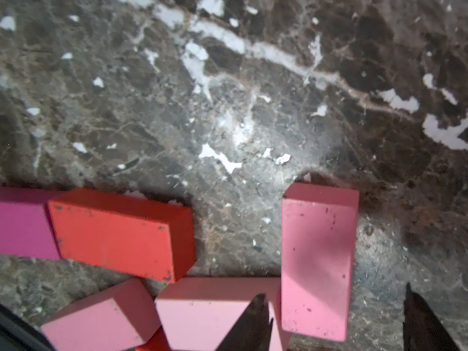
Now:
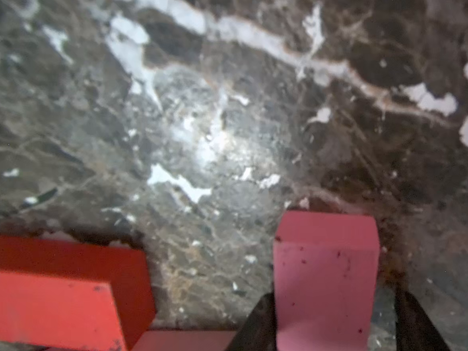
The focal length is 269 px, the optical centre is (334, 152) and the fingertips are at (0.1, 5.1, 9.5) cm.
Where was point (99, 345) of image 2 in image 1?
[156, 274]
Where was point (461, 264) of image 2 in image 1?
[430, 235]
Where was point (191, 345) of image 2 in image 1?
[219, 284]
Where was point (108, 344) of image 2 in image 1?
[163, 273]
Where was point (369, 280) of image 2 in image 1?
[350, 233]
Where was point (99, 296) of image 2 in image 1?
[161, 234]
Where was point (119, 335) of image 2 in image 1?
[171, 266]
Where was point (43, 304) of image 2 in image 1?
[124, 238]
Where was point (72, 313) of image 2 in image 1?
[142, 246]
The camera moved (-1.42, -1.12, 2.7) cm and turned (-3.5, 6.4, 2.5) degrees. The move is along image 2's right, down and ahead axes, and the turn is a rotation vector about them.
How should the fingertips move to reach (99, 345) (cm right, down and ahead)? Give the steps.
Same point in image 1: (156, 274)
Lens distortion: small
Without the rotation = (156, 274) rotated by (3.5, -6.4, -2.5) degrees = (121, 273)
Disparity in y = 273 − 345 = -72 px
Pixels from centre = 273 − 152 = 121 px
Depth = (focal length × move down − pixels from centre × move ahead) / disparity = (269 × (-1.12) − 121 × 2.7) / (-72) = (-301.28 − 326.7) / (-72) = -627.98 / (-72) = 8.7 cm
Right of the camera ≈ -7.7 cm
Down from the camera ≈ 5.9 cm
Offset = (right, down, depth) − fingertips = (-7.7, 5.9, 8.7) − (0.1, 5.1, 9.5) = (-7.8, 0.8, -0.8) cm
Between the fingers? no
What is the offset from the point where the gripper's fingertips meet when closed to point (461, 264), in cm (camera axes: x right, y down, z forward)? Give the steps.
Same point in image 1: (430, 235)
Lens distortion: small
Without the rotation = (430, 235) rotated by (3.5, -6.4, -2.5) degrees = (399, 212)
Disparity in x = 399 − 461 = -62 px
Pixels from centre = 399 − 334 = 65 px
Depth = (focal length × move right − pixels from centre × move ahead) / disparity = (269 × (-1.42) − 65 × 2.7) / (-62) = (-381.98 − 175.5) / (-62) = -557.48 / (-62) = 9.0 cm
Right of the camera ≈ 4.2 cm
Down from the camera ≈ 3.5 cm
Offset = (right, down, depth) − fingertips = (4.2, 3.5, 9.0) − (0.1, 5.1, 9.5) = (4.1, -1.6, -0.5) cm
Between the fingers? maybe
